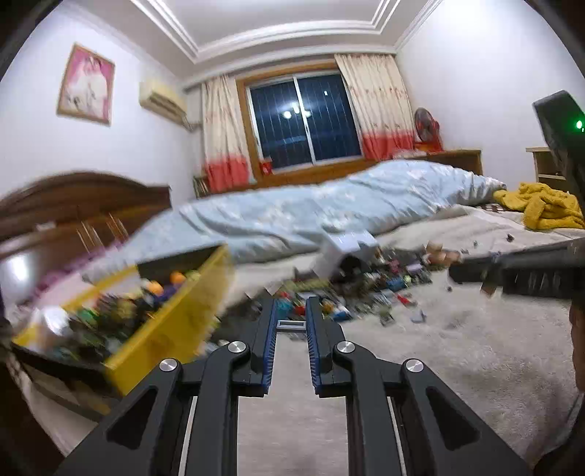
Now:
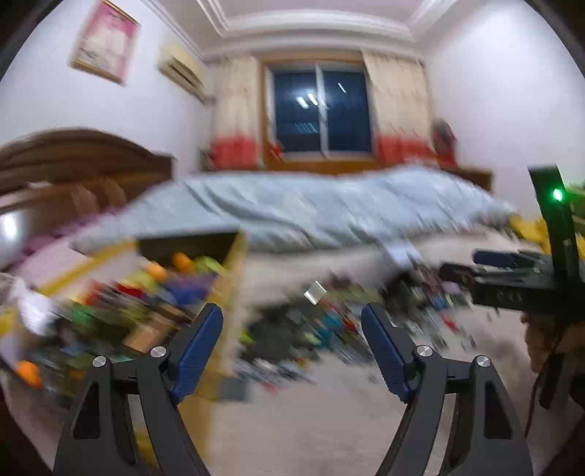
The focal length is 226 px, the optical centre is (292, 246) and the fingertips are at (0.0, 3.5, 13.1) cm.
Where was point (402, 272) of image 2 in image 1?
[351, 260]
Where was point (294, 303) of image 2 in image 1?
[257, 297]
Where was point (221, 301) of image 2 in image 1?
[188, 298]
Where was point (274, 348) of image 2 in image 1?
[235, 332]
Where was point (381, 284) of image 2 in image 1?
[335, 273]
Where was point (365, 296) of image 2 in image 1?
[320, 285]
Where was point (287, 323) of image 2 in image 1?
[250, 313]
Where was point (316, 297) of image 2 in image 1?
[274, 290]
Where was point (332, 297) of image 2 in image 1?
[288, 289]
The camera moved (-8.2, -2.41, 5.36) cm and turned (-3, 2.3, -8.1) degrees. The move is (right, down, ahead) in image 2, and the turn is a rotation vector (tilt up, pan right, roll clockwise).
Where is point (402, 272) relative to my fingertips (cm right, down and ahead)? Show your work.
Same point in image 1: (351, 260)
Lens distortion: too large to triangulate
Depth ≈ 30.0 cm
Right of the camera ≈ 16.1 cm
Down from the camera ≈ 3.9 cm
Offset = (right, down, depth) − fingertips = (16.1, 3.9, 30.0) − (0.0, 3.5, 13.1) = (16.1, 0.4, 16.9) cm
Would closing now pinch that exact spot? no
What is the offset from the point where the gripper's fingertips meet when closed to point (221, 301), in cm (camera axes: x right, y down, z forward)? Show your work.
Same point in image 1: (188, 298)
Lens distortion: too large to triangulate
Depth ≈ 20.4 cm
Right of the camera ≈ -6.9 cm
Down from the camera ≈ 5.2 cm
Offset = (right, down, depth) − fingertips = (-6.9, 5.2, 20.4) − (0.0, 3.5, 13.1) = (-6.9, 1.7, 7.3) cm
Would closing now pinch that exact spot? no
